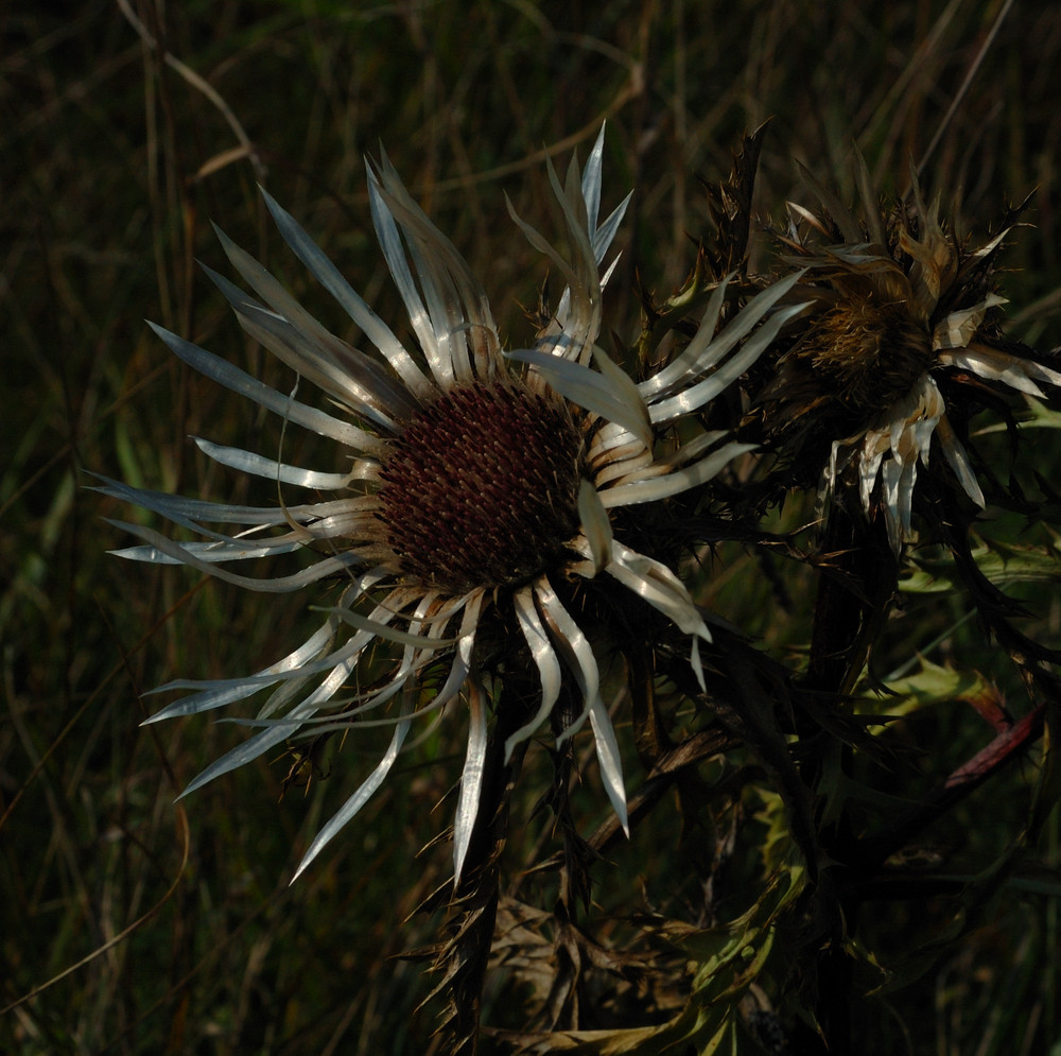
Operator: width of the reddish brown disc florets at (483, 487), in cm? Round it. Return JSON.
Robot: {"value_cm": 3}
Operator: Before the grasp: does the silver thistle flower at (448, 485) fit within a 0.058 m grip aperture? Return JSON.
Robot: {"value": false}
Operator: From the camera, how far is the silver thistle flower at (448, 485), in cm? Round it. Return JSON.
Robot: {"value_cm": 20}
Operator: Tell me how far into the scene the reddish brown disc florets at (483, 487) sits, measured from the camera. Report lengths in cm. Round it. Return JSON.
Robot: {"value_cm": 20}
